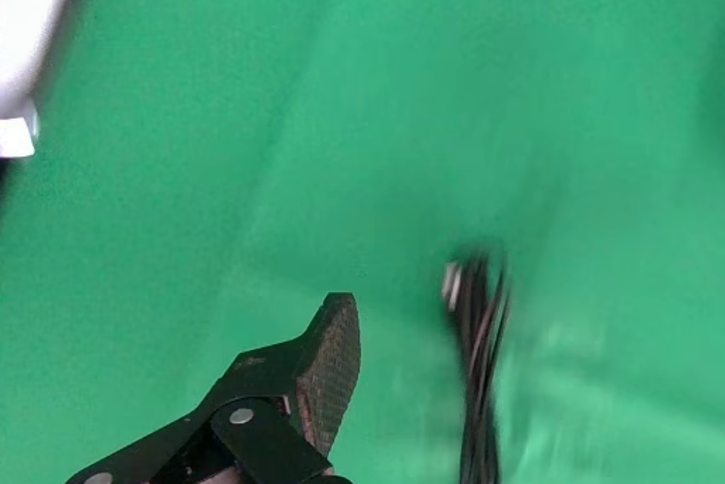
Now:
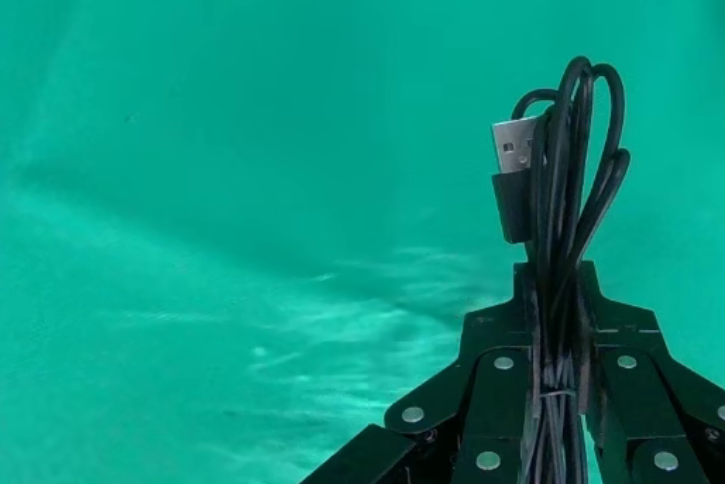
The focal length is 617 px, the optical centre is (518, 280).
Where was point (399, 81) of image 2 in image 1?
[486, 185]
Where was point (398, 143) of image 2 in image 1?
[486, 228]
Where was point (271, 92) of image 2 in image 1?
[400, 197]
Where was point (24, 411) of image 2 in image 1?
hidden
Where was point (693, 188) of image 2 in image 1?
[690, 250]
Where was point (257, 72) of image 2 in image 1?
[391, 184]
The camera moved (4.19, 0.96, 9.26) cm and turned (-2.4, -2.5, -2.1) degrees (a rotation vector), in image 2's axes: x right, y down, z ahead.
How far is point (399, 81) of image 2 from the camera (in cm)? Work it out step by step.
Match in image 1: (486, 185)
Lens distortion: small
With the camera's turn undone = (486, 185) rotated by (2.4, 2.5, 2.1) degrees = (517, 158)
Parallax in x = 517 - 399 = 118 px
Pixels from centre = 517 - 518 = -1 px
Depth = (focal length * move right - pixels from centre * move ahead) / parallax = (617 * 4.19 - (-1) * 9.26) / 118 = (2585.23 - (-9.26)) / 118 = 2594.49 / 118 = 22.0 cm
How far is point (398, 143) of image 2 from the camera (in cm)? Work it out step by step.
Match in image 1: (486, 228)
Lens distortion: small
With the camera's turn undone = (486, 228) rotated by (2.4, 2.5, 2.1) degrees = (515, 201)
Parallax in x = 515 - 398 = 117 px
Pixels from centre = 515 - 518 = -3 px
Depth = (focal length * move right - pixels from centre * move ahead) / parallax = (617 * 4.19 - (-3) * 9.26) / 117 = (2585.23 - (-27.78)) / 117 = 2613.01 / 117 = 22.3 cm
